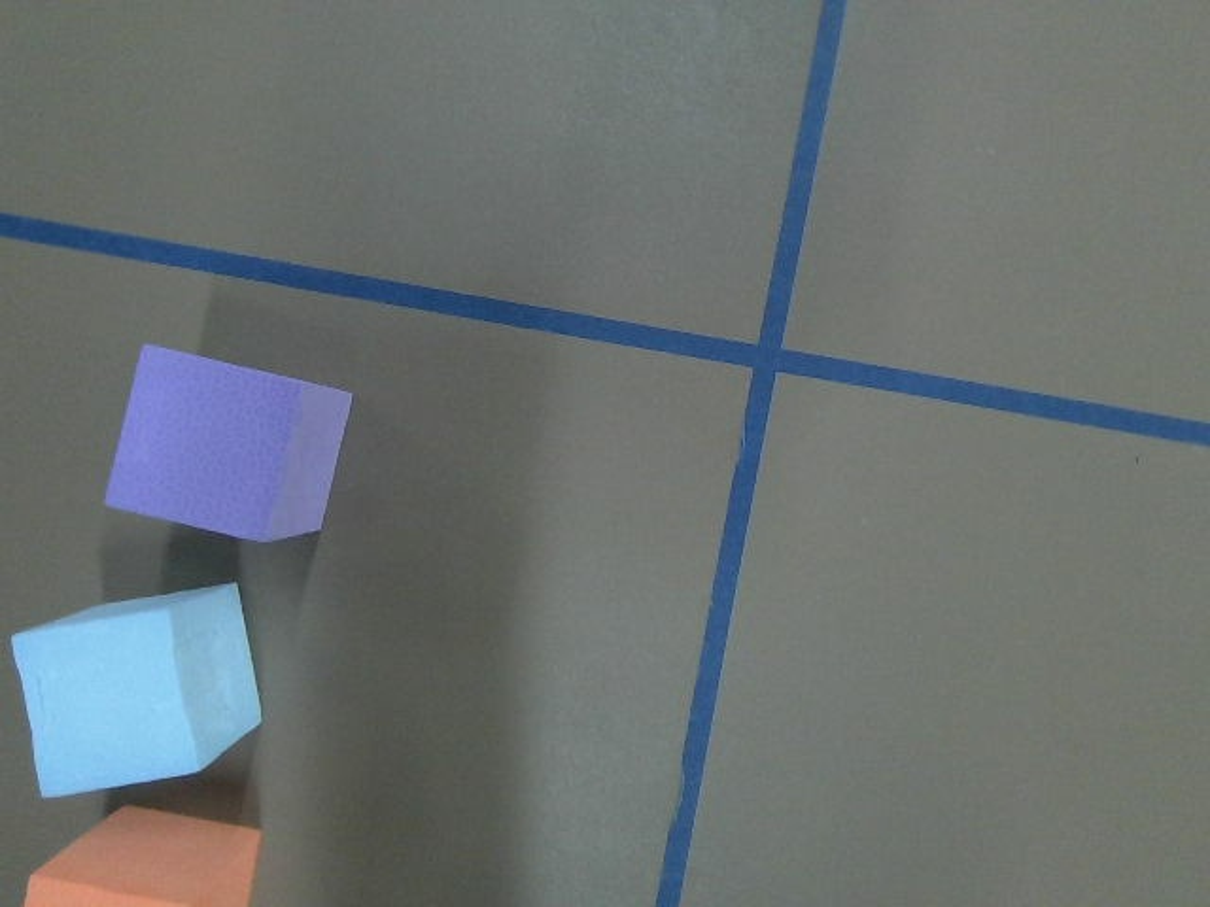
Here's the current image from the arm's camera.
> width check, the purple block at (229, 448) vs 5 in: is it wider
no
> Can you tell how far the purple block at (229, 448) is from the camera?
12.3 in
